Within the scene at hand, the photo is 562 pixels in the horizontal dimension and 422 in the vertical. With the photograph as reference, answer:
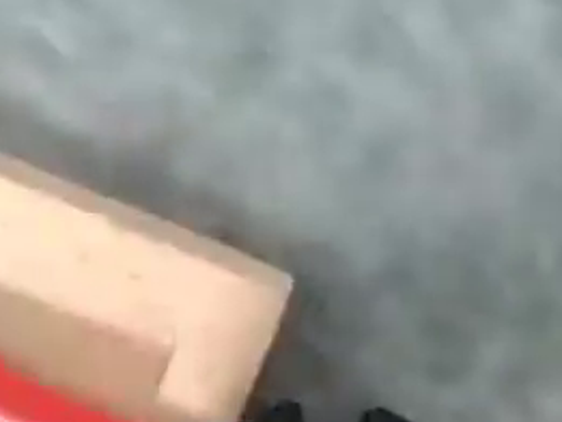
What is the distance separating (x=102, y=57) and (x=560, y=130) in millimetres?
54

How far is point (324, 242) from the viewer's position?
0.119 meters

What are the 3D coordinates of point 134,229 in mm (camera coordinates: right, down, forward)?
(-17, 2, 114)

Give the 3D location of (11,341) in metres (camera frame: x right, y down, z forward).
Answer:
(-0.033, 0.016, 0.121)

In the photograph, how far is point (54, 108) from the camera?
0.119 metres

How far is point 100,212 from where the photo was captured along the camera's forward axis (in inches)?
4.47

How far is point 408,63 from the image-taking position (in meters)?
0.114

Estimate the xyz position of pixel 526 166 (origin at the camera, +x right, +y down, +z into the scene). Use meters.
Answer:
(0.029, -0.005, 0.115)

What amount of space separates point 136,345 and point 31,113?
0.099 ft

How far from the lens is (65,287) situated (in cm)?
11.7

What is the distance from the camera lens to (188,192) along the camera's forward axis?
11.9 centimetres

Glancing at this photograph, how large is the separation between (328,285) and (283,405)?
0.016 metres

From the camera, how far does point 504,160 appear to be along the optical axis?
115mm

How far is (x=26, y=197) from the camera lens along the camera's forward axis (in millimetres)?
113

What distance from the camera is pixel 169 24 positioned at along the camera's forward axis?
11.5cm

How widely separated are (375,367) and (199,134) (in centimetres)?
3.6

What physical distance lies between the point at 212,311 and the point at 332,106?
0.092 ft

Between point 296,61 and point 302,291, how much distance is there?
28 mm
